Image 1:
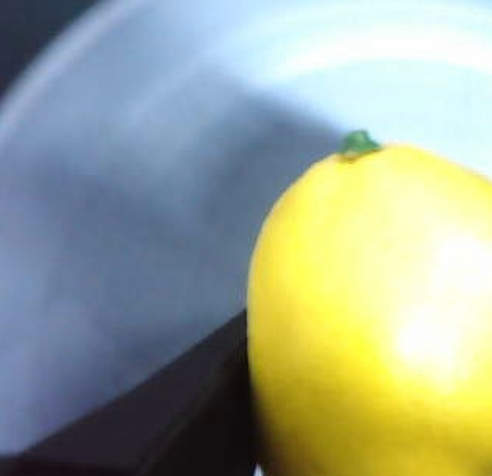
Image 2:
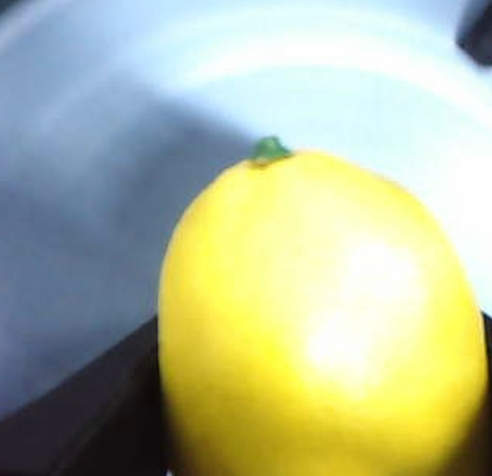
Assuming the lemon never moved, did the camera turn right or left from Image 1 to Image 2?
right

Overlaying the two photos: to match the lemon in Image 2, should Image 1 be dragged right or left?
left

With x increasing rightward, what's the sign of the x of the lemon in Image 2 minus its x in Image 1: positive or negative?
negative

